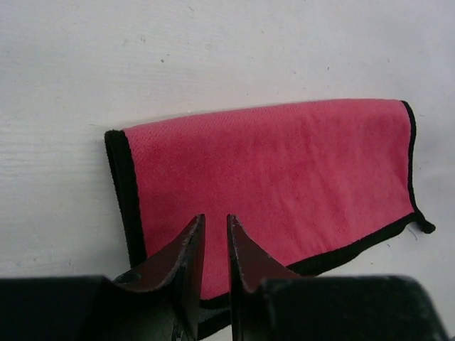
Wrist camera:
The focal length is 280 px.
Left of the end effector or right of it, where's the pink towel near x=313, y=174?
right
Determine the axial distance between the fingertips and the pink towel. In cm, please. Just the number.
7.6
